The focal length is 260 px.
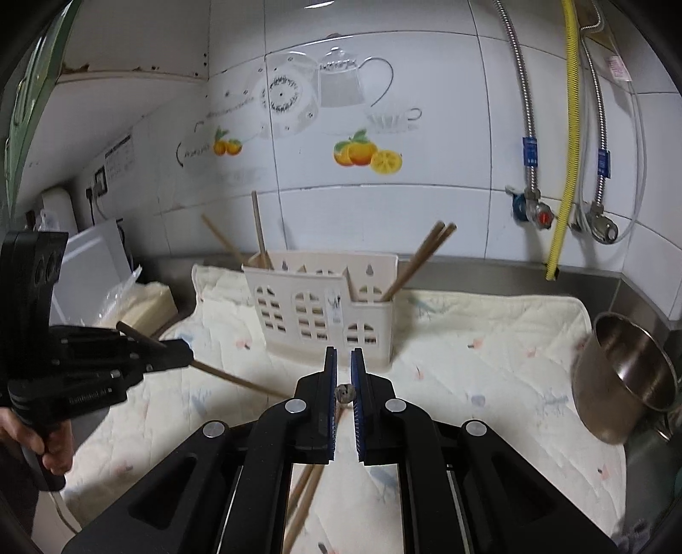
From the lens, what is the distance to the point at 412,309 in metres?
0.393

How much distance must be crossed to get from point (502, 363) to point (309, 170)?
40.6cm

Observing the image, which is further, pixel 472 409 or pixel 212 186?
pixel 212 186

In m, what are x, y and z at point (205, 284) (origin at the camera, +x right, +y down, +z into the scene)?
(-0.269, -0.011, 0.476)

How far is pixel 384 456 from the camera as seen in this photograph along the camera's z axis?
6.5 centimetres

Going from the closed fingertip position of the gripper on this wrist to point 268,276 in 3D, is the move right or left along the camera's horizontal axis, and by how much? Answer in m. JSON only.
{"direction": "left", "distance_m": 0.087}

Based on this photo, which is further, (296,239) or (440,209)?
(296,239)

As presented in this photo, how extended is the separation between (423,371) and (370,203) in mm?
251

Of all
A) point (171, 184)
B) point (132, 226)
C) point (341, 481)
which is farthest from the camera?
point (132, 226)

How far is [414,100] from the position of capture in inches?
11.13

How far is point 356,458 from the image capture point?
22.7 centimetres

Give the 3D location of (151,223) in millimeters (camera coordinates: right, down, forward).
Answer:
(-464, -163, 512)

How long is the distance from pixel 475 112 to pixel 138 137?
686mm

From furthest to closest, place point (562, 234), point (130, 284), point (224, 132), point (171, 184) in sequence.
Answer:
point (171, 184) > point (130, 284) > point (224, 132) > point (562, 234)

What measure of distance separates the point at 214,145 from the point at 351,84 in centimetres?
26.1

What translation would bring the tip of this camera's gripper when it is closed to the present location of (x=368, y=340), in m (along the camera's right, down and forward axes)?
(0.034, 0.026, 0.187)

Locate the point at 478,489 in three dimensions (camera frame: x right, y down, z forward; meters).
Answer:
(0.035, 0.050, 0.045)

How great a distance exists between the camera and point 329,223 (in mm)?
408

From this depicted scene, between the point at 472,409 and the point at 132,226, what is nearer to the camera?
the point at 472,409

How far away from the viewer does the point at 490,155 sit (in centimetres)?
29.1

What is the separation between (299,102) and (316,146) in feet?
0.263

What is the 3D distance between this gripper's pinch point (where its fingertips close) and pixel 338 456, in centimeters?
16.8

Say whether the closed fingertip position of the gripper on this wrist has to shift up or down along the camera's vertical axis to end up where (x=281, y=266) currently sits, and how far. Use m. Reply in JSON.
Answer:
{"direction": "up", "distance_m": 0.071}

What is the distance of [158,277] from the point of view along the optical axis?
0.551 metres

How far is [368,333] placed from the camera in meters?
0.311

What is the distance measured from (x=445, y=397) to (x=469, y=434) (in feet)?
0.838

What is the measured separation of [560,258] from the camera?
0.316m
